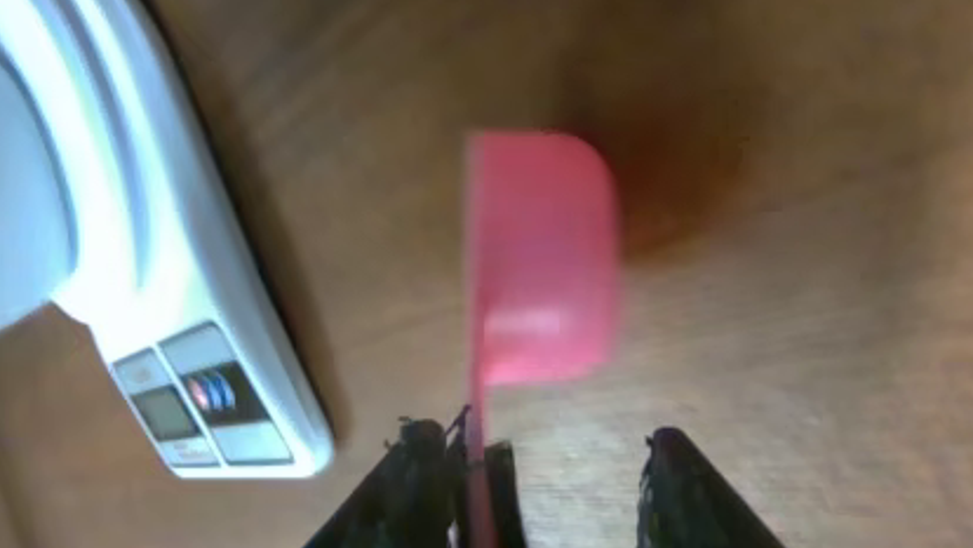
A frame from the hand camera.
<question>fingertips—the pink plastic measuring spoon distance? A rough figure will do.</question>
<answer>around 47 mm</answer>
